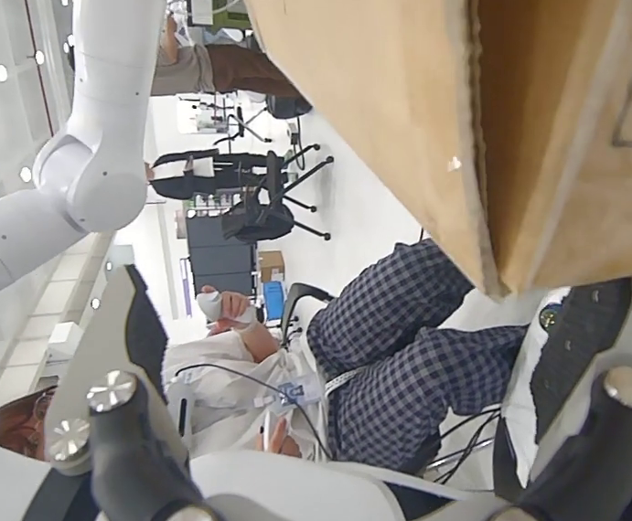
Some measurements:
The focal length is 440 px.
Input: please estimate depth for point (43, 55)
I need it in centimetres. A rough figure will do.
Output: 593cm
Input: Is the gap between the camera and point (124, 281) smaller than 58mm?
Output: no
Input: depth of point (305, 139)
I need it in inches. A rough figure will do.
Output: 145in
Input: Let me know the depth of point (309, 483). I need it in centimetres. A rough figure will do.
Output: 36cm
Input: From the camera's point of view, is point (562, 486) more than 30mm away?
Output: yes
